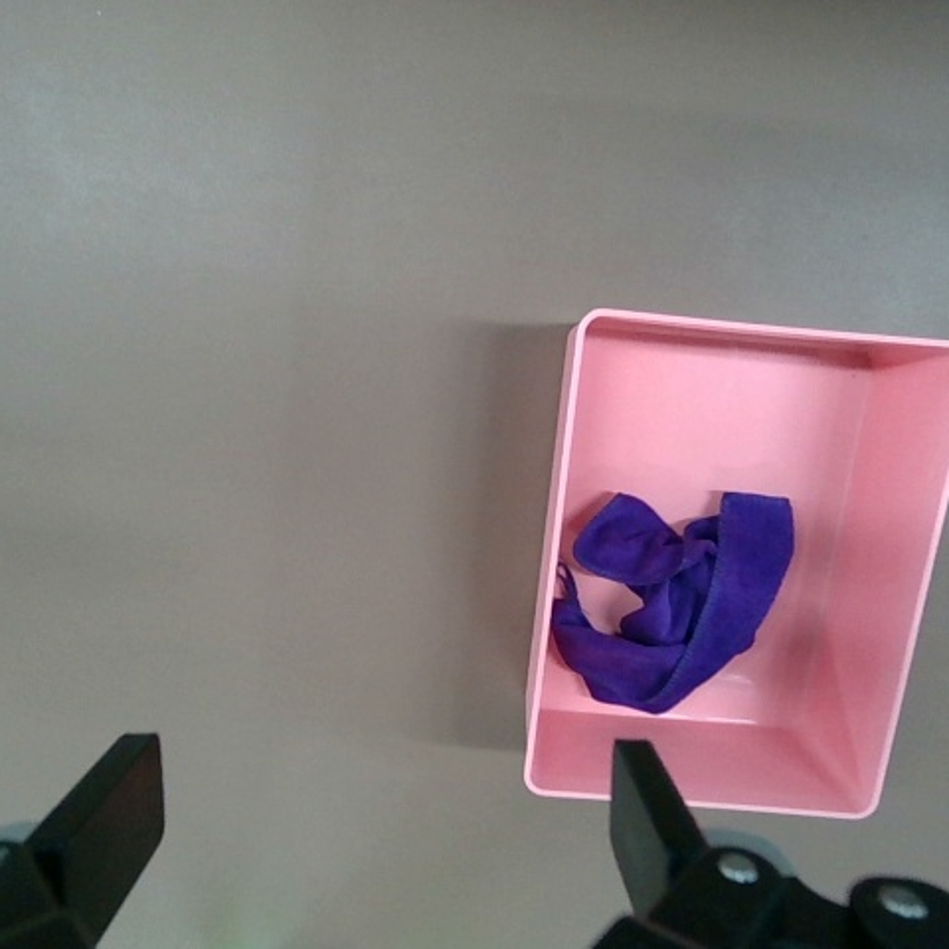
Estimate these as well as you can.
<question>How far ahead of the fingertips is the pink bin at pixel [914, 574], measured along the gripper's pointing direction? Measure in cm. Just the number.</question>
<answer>31.8</answer>
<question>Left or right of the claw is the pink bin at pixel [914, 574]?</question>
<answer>right</answer>
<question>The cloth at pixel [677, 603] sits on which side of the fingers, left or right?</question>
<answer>right</answer>
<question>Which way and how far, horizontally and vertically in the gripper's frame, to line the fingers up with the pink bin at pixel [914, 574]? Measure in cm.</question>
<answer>31.5 right; 4.0 down</answer>
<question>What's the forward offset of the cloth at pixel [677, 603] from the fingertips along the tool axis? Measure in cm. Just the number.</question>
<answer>37.3</answer>
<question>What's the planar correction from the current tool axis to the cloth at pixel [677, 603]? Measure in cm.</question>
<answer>17.9 right; 7.4 down</answer>
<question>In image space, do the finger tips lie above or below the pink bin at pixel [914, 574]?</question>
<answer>below</answer>
